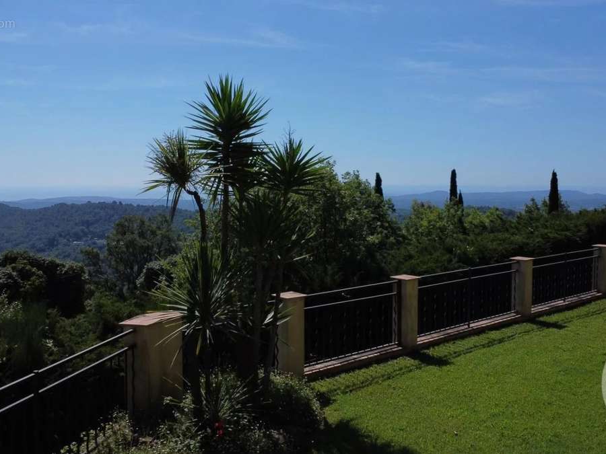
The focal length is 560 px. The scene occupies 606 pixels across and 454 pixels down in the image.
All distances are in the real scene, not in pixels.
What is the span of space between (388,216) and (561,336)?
43.0ft

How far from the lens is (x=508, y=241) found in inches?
530

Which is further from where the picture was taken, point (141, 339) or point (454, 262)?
point (454, 262)

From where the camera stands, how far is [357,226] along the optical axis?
1356 centimetres

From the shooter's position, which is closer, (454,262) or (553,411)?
(553,411)

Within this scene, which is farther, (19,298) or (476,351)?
(19,298)

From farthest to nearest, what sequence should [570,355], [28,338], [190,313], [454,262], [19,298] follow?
[19,298], [454,262], [570,355], [28,338], [190,313]

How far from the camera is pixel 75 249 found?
220 feet

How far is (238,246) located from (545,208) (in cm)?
4562

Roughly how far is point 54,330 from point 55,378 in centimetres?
134

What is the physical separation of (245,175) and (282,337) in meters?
2.28

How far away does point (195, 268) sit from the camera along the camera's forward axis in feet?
16.6

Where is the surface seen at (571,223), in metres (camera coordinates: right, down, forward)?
(7.66, -0.10, 16.07)

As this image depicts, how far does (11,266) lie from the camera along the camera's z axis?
17.6 meters

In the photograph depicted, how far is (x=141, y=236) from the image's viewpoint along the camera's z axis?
53057 mm

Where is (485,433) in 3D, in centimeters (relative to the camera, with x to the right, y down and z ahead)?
(173, 195, 533)

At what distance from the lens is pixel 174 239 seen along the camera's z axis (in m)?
53.0

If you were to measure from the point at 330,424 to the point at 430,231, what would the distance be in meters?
23.1

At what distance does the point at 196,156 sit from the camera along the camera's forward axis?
575cm

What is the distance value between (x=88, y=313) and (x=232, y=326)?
11.7ft

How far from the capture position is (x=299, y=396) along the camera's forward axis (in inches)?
230

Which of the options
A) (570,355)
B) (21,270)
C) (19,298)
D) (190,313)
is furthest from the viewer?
(21,270)

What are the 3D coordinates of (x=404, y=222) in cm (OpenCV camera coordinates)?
(627, -25, 3492)
